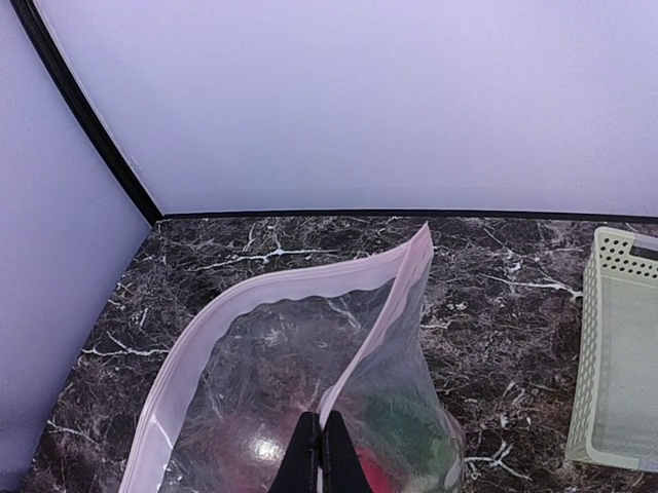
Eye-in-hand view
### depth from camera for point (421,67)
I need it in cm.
41.3 centimeters

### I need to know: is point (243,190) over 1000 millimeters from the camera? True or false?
false

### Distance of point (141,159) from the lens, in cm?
68.0 centimeters

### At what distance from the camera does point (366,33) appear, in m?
0.397 meters

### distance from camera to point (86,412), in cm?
46.2 centimeters

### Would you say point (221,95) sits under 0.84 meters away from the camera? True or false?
true

